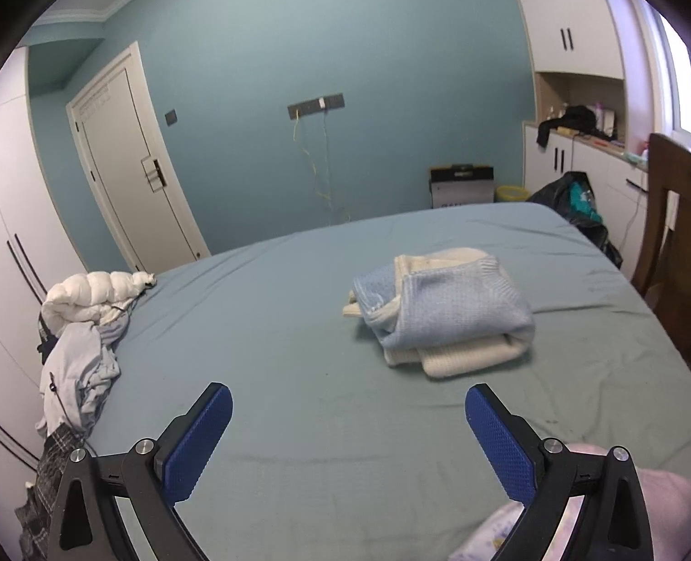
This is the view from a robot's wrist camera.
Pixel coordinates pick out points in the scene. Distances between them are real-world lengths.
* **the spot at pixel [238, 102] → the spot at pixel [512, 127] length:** 1.94 m
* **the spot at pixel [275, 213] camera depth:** 2.03 m
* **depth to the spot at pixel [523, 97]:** 1.46 m
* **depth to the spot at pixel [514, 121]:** 1.59 m
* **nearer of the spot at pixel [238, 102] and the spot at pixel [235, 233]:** the spot at pixel [238, 102]
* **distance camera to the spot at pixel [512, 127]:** 1.62 m
